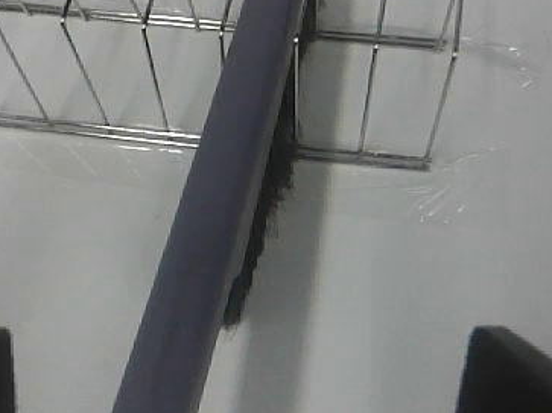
Okay, how far behind pixel column 157, row 384 does pixel column 35, row 412 sit, in m? 0.124 m
Pixel column 38, row 169 and pixel column 525, row 371: distance, in m? 0.379 m
What is the distance between pixel column 443, row 40 and pixel column 35, row 412, measured point to point, in m? 0.313 m
Now determine: pixel column 38, row 169 or pixel column 525, row 371, which is farther from the camera? Pixel column 38, row 169
Find the distance between pixel column 443, row 40 and the camera. Give it in m. 0.463 m
From the camera's point of view, is pixel column 421, row 319 more than 0.6 m away? No
How far off is pixel column 157, row 384 from pixel column 373, row 53, in m? 0.263 m
From this vantage point, how far off is pixel column 373, row 53, in m? 0.455 m
